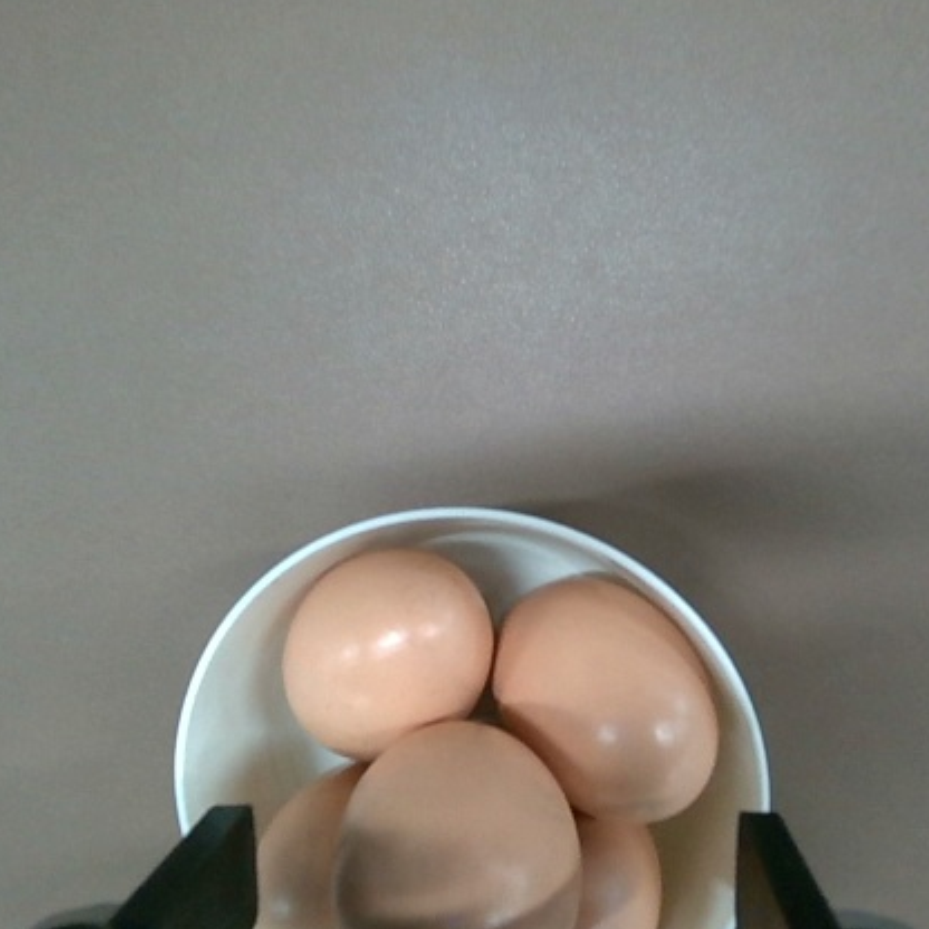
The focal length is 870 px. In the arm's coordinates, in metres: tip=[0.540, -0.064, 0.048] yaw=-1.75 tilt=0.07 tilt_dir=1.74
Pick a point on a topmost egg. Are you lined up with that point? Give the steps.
Topmost egg: at (456, 874)
Where the gripper would land: (504, 833)
Error right in the image ≈ -0.006 m
Error up in the image ≈ 0.003 m
Image right, in the arm's axes = (cos(yaw), sin(yaw)) = (cos(-1.75), sin(-1.75)) = (-0.178, -0.984)
Image up, in the arm's axes = (-sin(yaw), cos(yaw)) = (0.984, -0.178)
Move = error right × image right + error up × image up = -0.006 × (-0.178, -0.984) + 0.003 × (0.984, -0.178) = (0.004, 0.005) m
New position = tip + move = (0.540, -0.064) + (0.004, 0.005) = (0.544, -0.059) m
Length of the move = √(0.004² + 0.005²) = 0.006 m
Lined up (within 0.02 m)? 0.006 < 0.02, so yes
